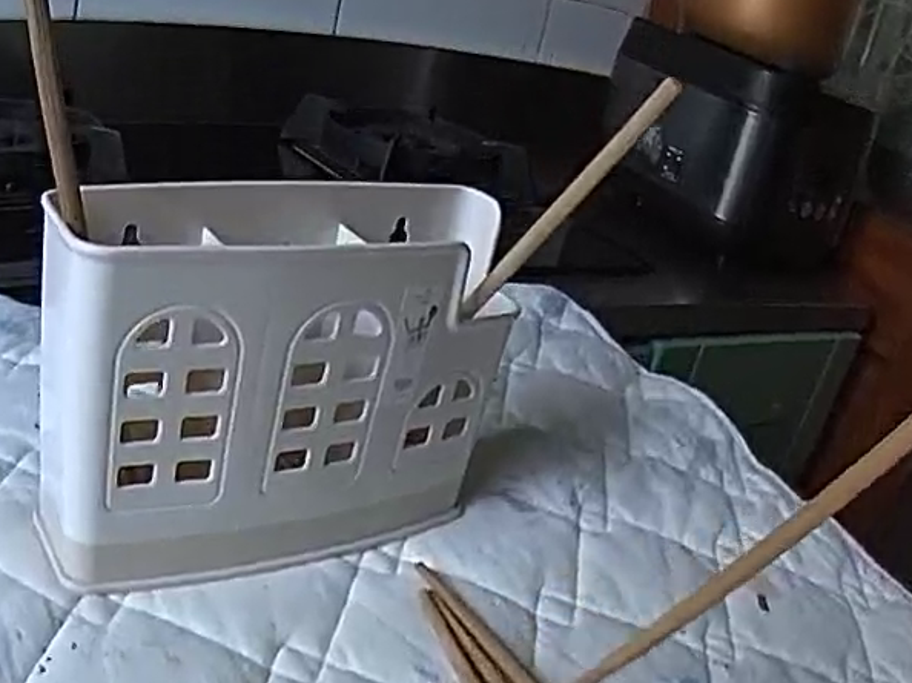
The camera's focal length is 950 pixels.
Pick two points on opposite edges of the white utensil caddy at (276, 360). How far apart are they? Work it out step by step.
Real size ≈ 15.6 cm
Endpoints: (276, 183), (276, 565)
Apparent size = 565 - 183 = 382 px
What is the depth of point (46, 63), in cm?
26.8
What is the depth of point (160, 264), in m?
0.292
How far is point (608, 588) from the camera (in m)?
0.419
